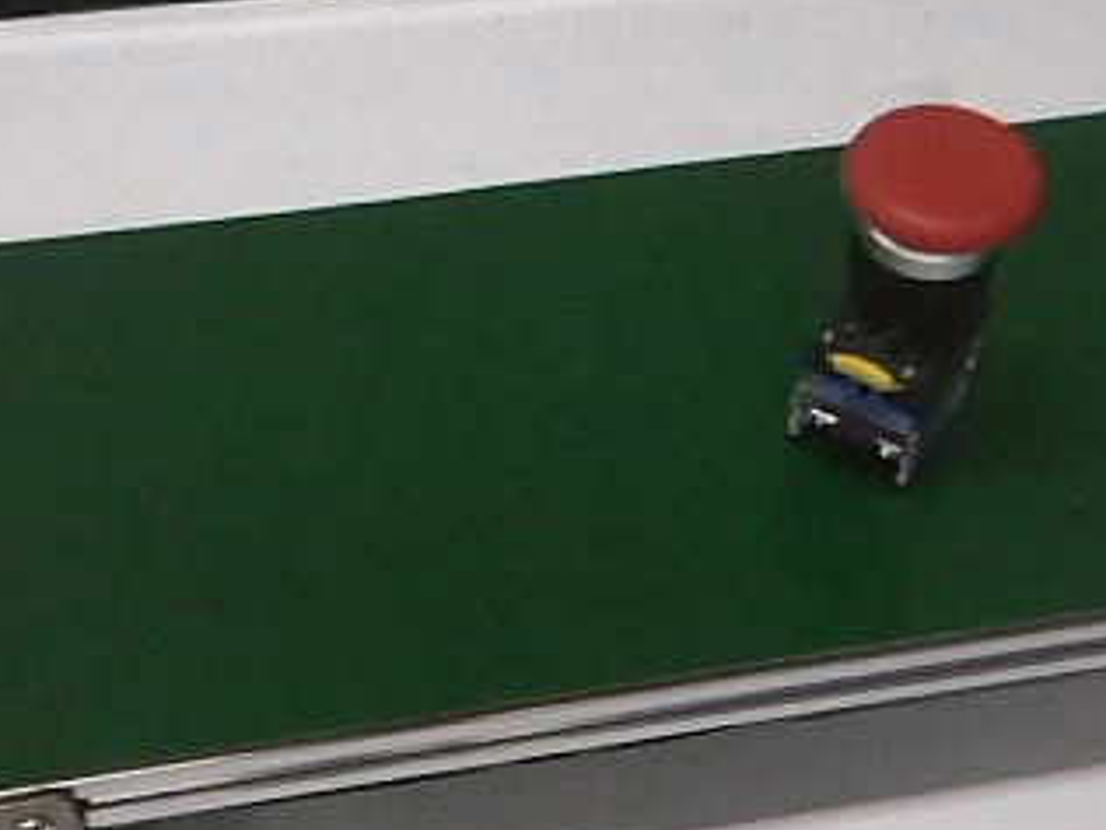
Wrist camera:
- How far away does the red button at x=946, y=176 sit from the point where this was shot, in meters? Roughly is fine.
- 0.33 meters
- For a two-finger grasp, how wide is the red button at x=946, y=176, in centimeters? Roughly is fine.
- 4 centimeters
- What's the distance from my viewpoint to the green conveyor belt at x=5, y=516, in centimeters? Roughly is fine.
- 37 centimeters
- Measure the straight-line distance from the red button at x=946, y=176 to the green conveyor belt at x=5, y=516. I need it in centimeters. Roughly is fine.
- 21 centimeters
